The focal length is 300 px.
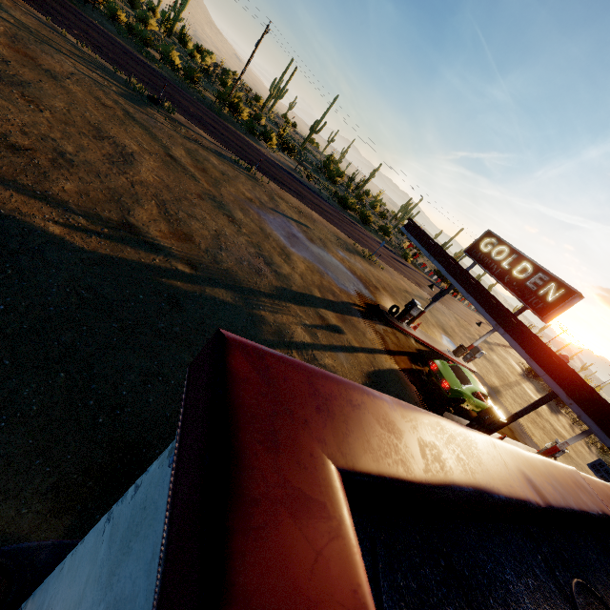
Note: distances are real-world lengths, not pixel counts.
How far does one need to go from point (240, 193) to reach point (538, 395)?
38.5m

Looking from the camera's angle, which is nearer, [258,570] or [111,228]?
[258,570]

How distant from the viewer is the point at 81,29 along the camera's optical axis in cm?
1830

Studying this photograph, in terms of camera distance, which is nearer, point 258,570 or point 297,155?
point 258,570

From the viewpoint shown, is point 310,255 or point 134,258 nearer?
point 134,258

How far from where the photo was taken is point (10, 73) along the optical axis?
32.8 feet

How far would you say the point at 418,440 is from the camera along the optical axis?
43.8 inches

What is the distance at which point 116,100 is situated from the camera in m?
14.2

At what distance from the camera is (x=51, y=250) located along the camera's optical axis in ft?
20.4

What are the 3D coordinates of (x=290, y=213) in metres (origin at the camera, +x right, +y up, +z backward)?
(-0.96, 6.01, -19.92)

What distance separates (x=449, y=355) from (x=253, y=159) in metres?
20.3

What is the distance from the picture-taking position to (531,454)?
1941 mm

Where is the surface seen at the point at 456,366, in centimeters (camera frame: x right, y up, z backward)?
(746, -304, -1506)

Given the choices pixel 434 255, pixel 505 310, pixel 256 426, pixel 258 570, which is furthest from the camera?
pixel 434 255

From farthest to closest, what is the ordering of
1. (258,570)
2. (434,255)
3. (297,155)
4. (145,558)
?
(297,155), (434,255), (145,558), (258,570)

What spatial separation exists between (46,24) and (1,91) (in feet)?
34.1

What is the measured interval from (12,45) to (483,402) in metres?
24.8

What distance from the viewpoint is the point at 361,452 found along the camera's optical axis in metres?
0.85

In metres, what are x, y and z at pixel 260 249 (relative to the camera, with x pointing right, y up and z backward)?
(-1.89, 2.37, -12.98)

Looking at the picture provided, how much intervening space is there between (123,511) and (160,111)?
21.3 metres

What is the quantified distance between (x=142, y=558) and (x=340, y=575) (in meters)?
0.58

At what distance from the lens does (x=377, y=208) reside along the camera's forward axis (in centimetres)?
6106

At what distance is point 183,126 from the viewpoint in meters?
18.0
